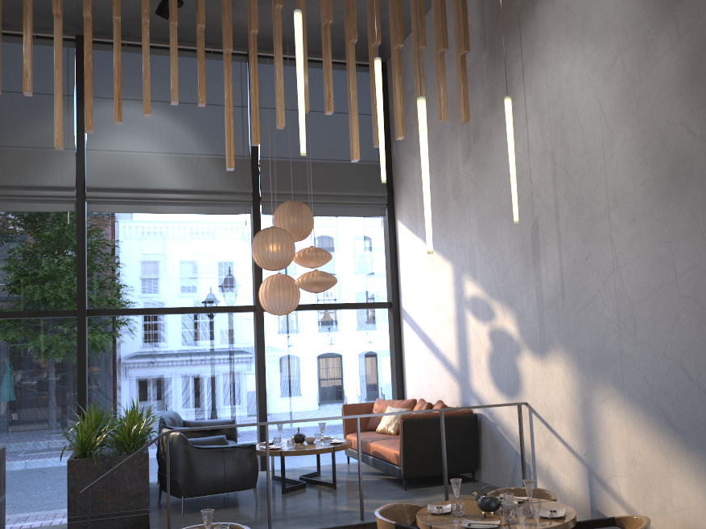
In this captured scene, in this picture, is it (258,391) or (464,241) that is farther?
(258,391)

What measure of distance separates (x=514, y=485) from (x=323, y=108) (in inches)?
215

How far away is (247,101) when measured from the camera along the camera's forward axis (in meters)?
9.31

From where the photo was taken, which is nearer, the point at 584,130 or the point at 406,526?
the point at 406,526

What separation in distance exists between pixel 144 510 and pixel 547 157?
15.8 feet

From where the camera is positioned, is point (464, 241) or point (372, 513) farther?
point (464, 241)

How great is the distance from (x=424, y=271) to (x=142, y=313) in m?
3.43

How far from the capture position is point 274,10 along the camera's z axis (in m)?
6.60

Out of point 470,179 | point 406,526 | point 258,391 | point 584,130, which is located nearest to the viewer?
point 406,526

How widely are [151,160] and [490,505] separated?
599cm

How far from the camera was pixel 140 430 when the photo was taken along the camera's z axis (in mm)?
6955

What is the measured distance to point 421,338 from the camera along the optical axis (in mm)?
8772

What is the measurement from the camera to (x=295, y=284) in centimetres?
807

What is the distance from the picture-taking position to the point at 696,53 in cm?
442

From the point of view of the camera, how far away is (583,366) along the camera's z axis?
5.56 meters

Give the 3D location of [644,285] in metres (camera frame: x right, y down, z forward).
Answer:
(2.02, 0.15, 4.88)

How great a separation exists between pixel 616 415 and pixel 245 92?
6277 millimetres

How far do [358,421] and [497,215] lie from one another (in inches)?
96.2

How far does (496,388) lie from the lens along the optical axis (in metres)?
6.93

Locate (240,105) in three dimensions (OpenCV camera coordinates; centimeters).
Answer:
(-145, -204, 927)

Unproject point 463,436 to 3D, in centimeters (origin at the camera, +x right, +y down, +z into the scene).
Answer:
(111, 174, 714)

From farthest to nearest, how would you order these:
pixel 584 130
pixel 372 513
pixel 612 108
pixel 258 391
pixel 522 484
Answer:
pixel 258 391 > pixel 522 484 > pixel 372 513 > pixel 584 130 > pixel 612 108

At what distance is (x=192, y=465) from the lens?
6.42 meters
